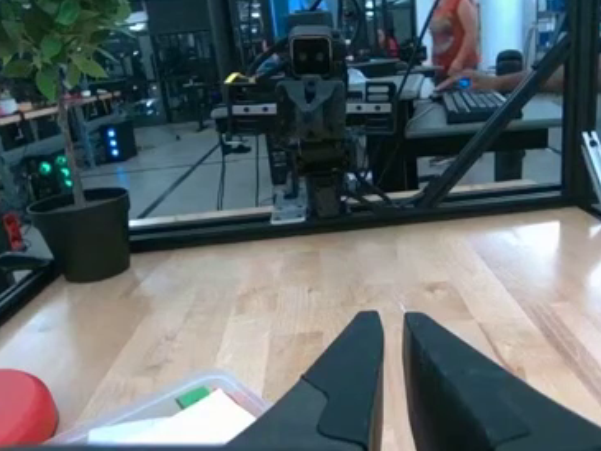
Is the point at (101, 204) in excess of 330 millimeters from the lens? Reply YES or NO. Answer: YES.
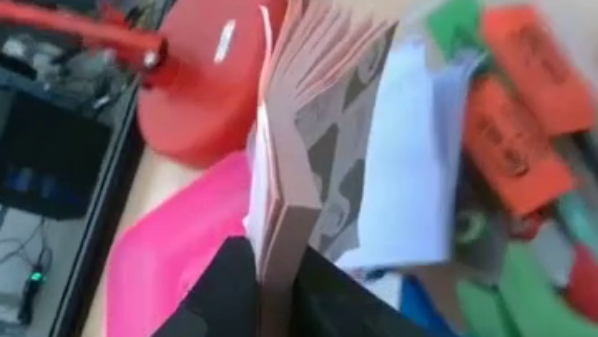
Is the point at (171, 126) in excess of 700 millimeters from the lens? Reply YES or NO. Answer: NO.
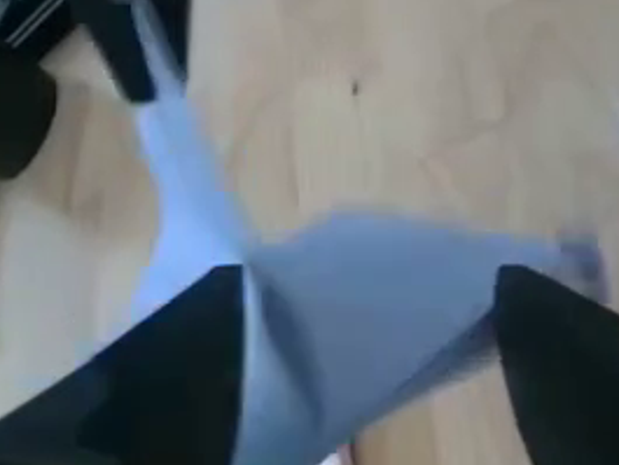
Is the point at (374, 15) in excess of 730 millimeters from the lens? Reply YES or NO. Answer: NO.
